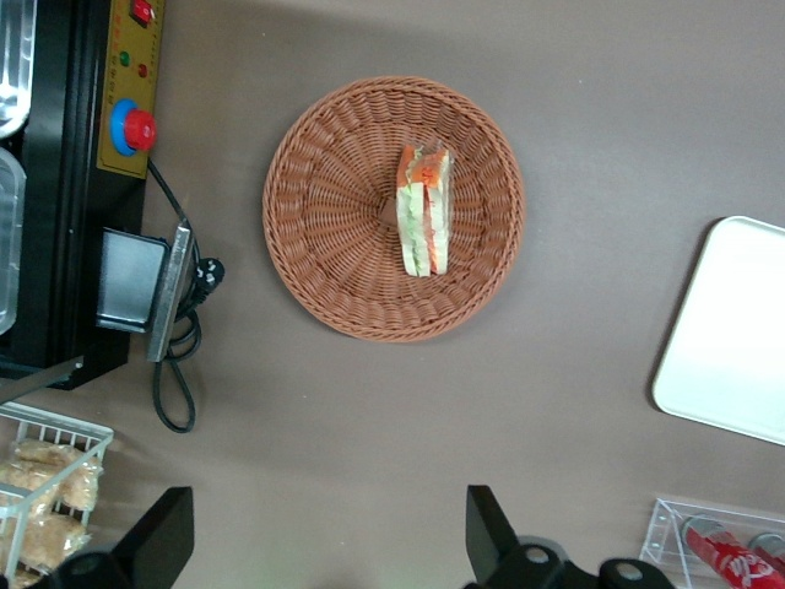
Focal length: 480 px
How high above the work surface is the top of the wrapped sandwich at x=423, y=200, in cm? approx. 13.1 centimeters
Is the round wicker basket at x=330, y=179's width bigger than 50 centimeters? no
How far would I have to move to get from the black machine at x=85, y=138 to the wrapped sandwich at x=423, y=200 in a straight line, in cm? approx. 32.1 centimeters
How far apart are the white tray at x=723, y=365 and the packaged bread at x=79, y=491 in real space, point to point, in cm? approx. 82.0 centimeters
